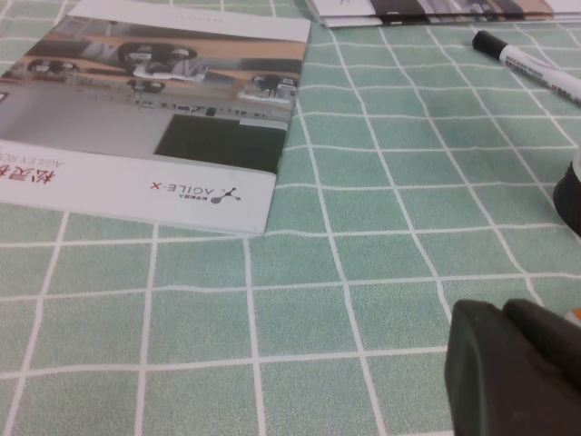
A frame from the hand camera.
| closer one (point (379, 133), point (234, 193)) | Point (234, 193). |
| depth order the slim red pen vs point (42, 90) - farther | Slim red pen not found. |
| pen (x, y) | (531, 66) |
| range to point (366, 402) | 235 mm. |
